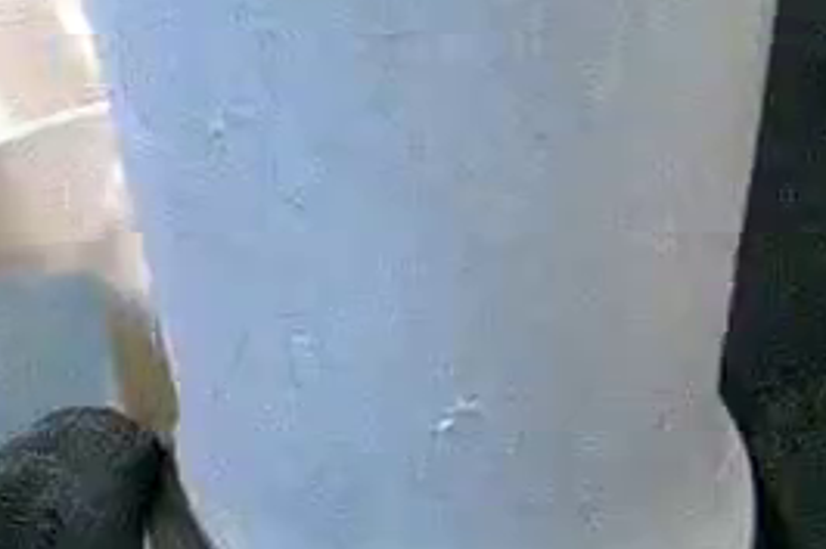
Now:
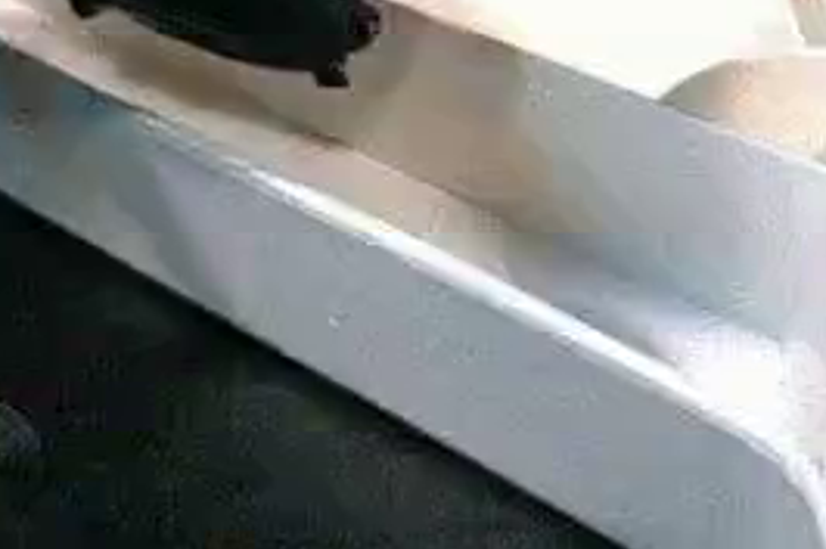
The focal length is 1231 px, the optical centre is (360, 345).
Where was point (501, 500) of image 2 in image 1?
out of view
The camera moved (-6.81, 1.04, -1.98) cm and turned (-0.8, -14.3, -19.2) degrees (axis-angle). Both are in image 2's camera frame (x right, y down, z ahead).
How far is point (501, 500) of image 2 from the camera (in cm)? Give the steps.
In image 1: out of view, so can't triangulate
Estimated depth ≈ 22.4 cm
